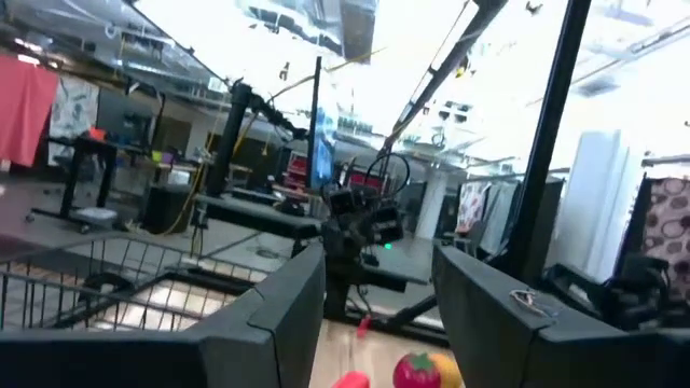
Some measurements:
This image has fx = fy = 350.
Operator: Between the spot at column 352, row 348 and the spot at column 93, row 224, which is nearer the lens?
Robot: The spot at column 352, row 348, I think.
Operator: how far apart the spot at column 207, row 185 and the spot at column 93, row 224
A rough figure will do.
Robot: The distance is about 3.4 meters.
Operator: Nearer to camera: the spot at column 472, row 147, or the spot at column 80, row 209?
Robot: The spot at column 80, row 209 is nearer the lens.
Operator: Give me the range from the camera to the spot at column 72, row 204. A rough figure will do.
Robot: Close to 3.8 meters.
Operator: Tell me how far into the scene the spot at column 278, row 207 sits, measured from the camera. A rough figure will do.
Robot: 1.2 meters or so.
